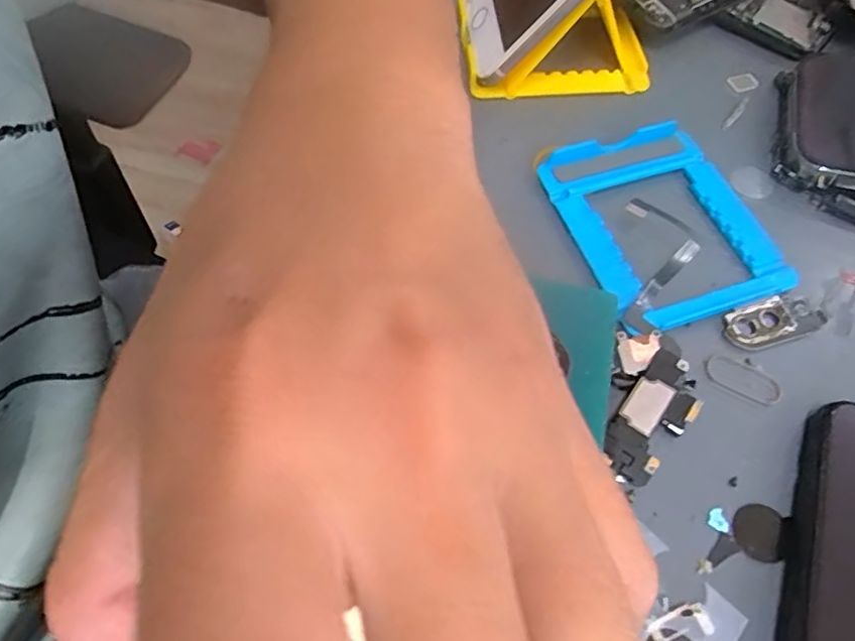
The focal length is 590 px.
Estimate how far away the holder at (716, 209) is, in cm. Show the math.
Edges: (536, 168), (797, 283)
True size ≈ 10.8 cm
Size in the image = √((797 − 536)² + (283 − 168)²) = 285 px
Distance = focal length × true size / size in the image = 590 × 10.8 / 285 = 22.4 cm
